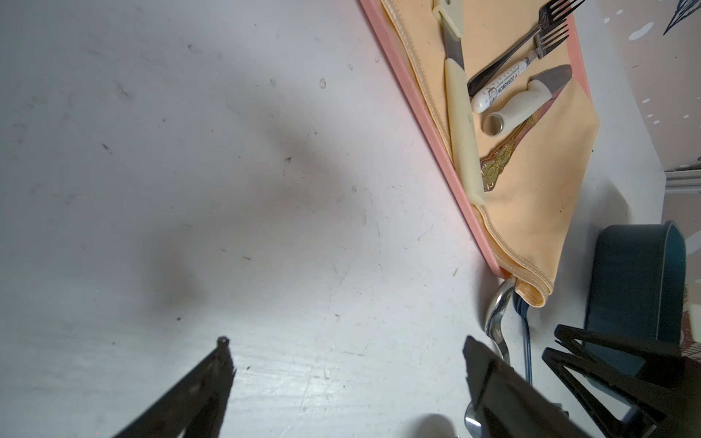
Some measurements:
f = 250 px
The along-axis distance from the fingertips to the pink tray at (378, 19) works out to 4.8 inches.
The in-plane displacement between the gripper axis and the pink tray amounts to 0.7 inches to the right and 4.7 inches up.
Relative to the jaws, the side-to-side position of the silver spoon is 5.0 inches to the right.
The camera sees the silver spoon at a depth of 8.2 inches.
